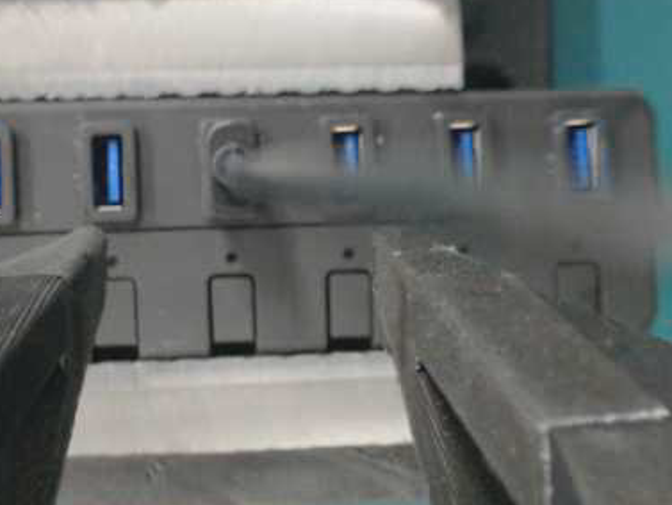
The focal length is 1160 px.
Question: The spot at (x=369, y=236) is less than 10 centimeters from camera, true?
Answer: no

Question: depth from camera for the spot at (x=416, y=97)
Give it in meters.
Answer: 0.211 meters

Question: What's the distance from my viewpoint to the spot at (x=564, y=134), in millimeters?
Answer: 215 millimeters

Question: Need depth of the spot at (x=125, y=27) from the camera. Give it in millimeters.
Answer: 203 millimeters

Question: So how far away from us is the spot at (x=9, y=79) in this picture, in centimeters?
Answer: 20.0 centimeters

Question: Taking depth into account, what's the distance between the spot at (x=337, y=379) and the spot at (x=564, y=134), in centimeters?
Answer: 6.1 centimeters

